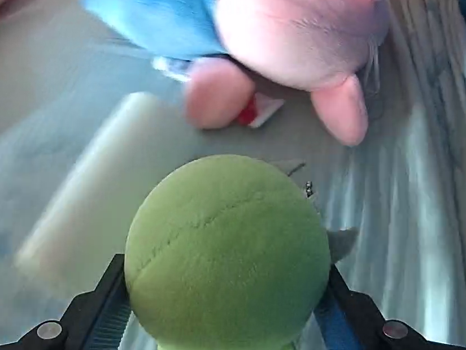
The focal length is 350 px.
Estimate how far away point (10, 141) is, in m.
0.226
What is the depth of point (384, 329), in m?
0.073
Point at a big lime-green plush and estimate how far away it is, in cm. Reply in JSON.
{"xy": [227, 249], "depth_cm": 9.0}
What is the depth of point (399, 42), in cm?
19.7
